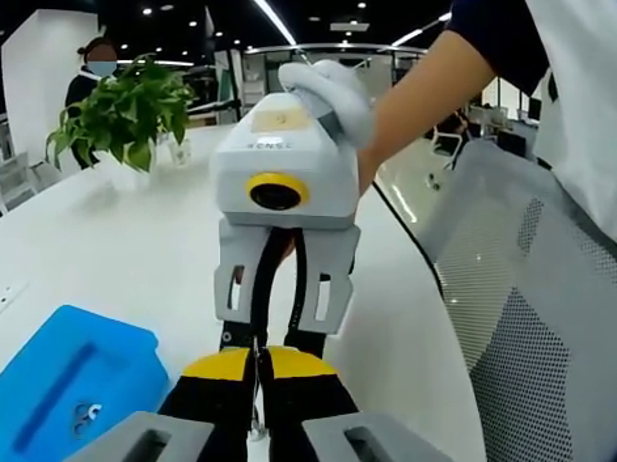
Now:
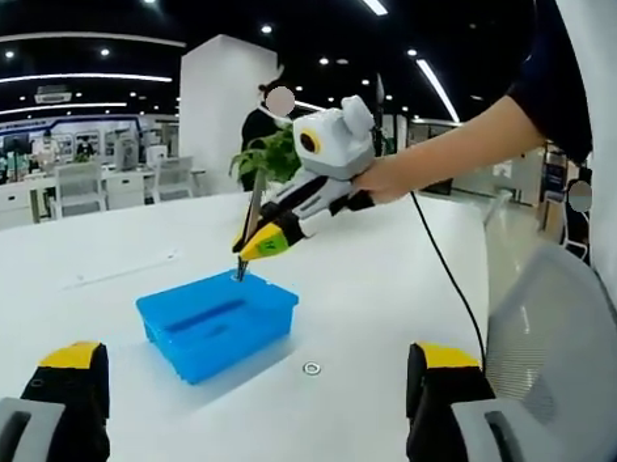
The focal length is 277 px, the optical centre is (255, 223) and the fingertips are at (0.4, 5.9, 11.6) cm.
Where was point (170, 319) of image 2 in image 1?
[16, 426]
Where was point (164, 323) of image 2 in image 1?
[10, 439]
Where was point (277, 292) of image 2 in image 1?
[127, 330]
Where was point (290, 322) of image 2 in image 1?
[163, 370]
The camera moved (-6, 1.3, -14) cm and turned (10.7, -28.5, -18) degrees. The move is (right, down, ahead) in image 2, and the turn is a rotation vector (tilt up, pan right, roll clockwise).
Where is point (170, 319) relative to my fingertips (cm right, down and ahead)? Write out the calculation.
Match in image 1: (16, 426)
Lens distortion: too large to triangulate
Depth ≈ 33.3 cm
Right of the camera ≈ -11.0 cm
Down from the camera ≈ 12.6 cm
From the fingertips = (right, down, depth) − fingertips = (-11.0, 12.6, 33.3) − (0.4, 5.9, 11.6) = (-11.4, 6.7, 21.7) cm
Would closing now pinch that exact spot? no
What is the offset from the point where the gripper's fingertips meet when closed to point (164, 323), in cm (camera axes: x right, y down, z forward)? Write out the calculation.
Match in image 1: (10, 439)
Lens distortion: too large to triangulate
Depth ≈ 32.6 cm
Right of the camera ≈ -11.8 cm
Down from the camera ≈ 13.0 cm
From the fingertips = (right, down, depth) − fingertips = (-11.8, 13.0, 32.6) − (0.4, 5.9, 11.6) = (-12.2, 7.1, 21.0) cm
Would closing now pinch that exact spot? no
